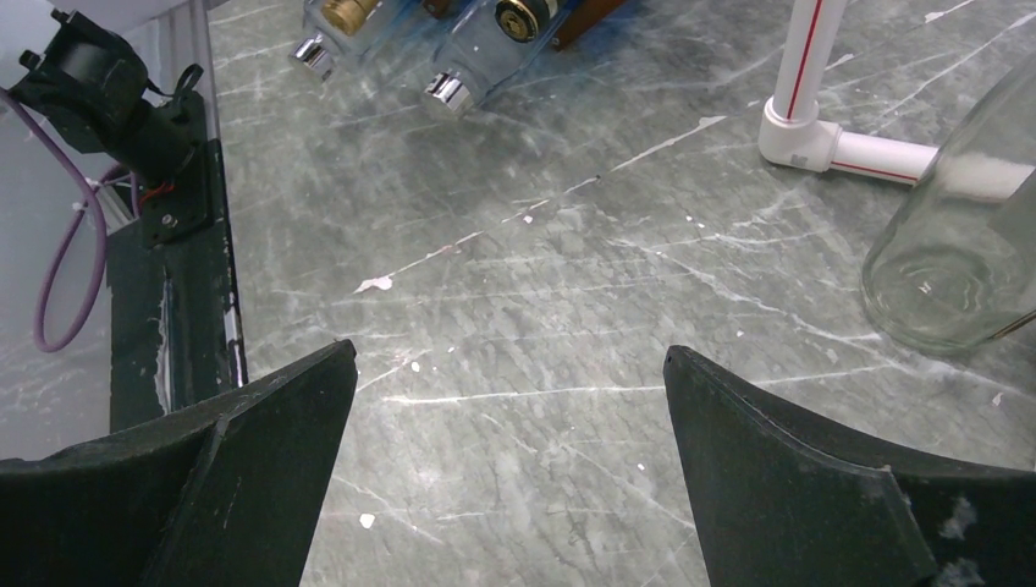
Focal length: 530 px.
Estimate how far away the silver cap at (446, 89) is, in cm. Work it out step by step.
Actual size: about 3.2 cm
Opposite edges: (433, 80), (470, 107)
Size in the image = sqrt((470 - 433)^2 + (107 - 80)^2) = 46 px
Distance from the camera = focal length * actual size / size in the image = 530 * 3.2 / 46 = 36.9 cm
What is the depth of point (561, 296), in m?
0.385
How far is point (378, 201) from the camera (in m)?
0.466
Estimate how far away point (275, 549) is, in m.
0.104
